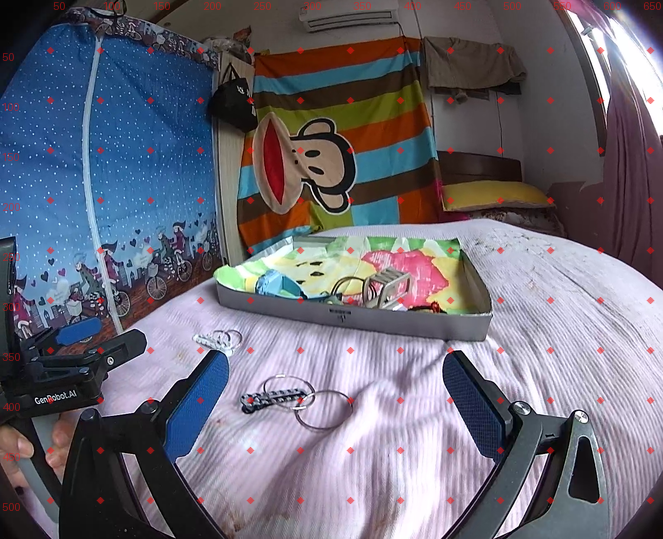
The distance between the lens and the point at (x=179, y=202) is 929 mm.
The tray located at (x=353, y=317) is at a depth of 267 mm.
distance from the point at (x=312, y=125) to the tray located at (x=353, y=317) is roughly 1650 mm
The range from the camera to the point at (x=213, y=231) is 1202 mm.
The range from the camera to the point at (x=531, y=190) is 1018 mm.
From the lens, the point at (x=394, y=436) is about 150 mm away.
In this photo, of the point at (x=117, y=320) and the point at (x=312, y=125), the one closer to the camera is the point at (x=117, y=320).
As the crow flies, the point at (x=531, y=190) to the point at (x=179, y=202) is 1770 mm.
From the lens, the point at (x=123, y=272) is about 666 mm away.
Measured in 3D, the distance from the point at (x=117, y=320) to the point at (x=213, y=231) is 695 mm.
